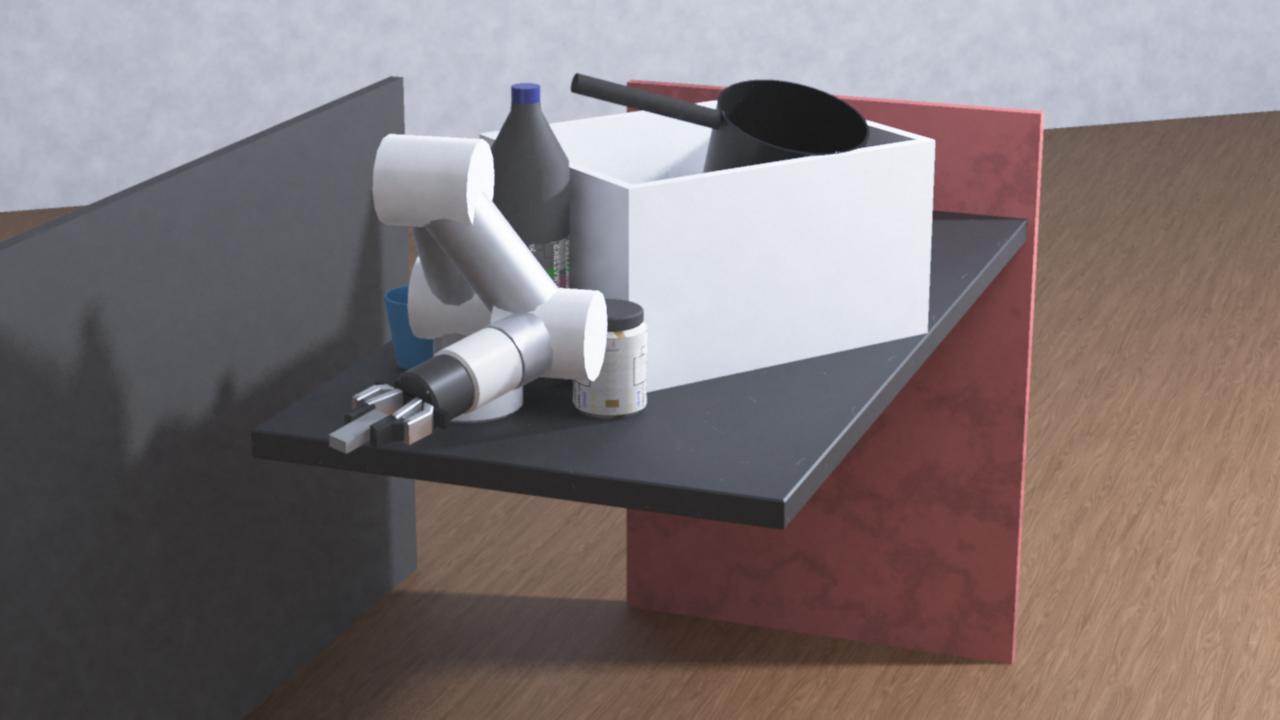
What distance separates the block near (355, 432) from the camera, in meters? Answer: 2.18 metres
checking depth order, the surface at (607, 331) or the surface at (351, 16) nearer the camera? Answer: the surface at (607, 331)
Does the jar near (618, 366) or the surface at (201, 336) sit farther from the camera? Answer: the surface at (201, 336)
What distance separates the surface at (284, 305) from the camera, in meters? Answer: 3.25 metres
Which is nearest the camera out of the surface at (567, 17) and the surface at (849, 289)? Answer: the surface at (849, 289)
